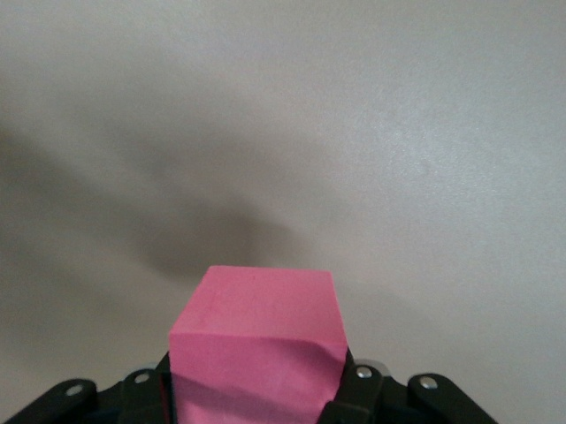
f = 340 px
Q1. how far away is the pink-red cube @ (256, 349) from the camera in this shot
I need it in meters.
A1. That's 0.108 m.

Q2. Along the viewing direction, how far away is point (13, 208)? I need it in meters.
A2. Estimated at 0.272 m.

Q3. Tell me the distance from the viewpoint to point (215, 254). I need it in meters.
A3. Roughly 0.267 m from the viewpoint.

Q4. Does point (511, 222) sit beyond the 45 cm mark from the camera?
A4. nope

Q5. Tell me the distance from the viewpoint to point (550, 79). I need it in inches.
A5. The depth is 8.6 in.

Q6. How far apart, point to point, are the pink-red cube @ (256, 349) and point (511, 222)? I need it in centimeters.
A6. Just about 21.9 cm.

